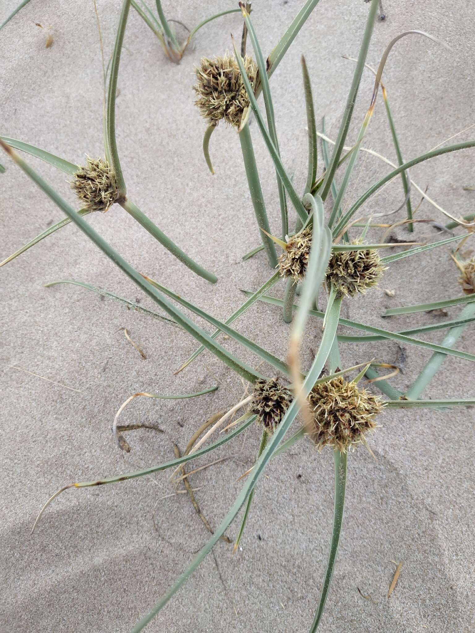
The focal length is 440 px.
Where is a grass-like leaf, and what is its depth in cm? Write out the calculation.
Location: (269, 114)
Edges: (244, 4), (284, 238)
Span in pixels = √((284 - 244)² + (238 - 4)²) = 237 px
Real span ≈ 6.9 cm
Depth = focal length · real span / span in pixels = 440 · 6.9 / 237 = 12.8 cm
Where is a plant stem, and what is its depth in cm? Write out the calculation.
Location: (256, 193)
Edges: (242, 128), (273, 268)
Span in pixels = √((273 - 242)² + (268 - 128)²) = 143 px
Real span ≈ 5.3 cm
Depth = focal length · real span / span in pixels = 440 · 5.3 / 143 = 16.3 cm
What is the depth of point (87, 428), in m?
0.20
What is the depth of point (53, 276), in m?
0.22
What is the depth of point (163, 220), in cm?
22.5
